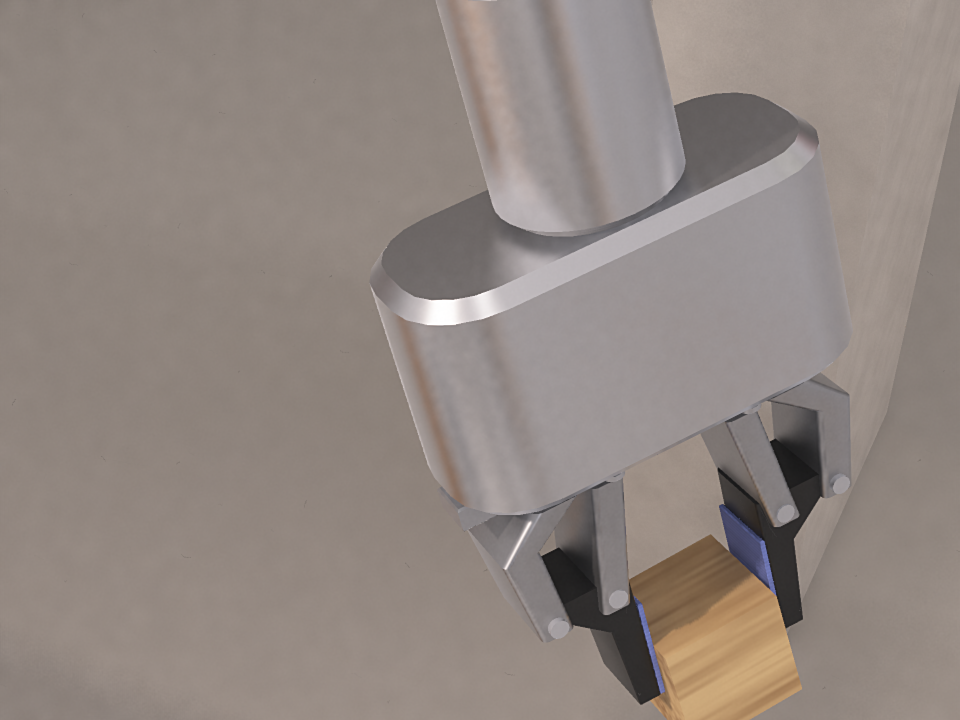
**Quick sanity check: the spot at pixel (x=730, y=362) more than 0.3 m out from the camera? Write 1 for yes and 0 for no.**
1

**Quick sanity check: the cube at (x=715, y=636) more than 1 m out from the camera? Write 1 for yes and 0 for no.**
0

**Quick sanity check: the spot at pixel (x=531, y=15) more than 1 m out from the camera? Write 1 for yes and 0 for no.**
0

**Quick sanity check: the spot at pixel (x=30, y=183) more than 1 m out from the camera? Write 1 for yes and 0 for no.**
1

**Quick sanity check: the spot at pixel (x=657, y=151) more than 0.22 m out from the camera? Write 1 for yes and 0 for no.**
1

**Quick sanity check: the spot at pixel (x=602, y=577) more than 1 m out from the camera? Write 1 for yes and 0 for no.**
0

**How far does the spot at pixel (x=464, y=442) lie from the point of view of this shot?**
0.432 m

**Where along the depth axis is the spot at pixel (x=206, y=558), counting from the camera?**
1.826 m

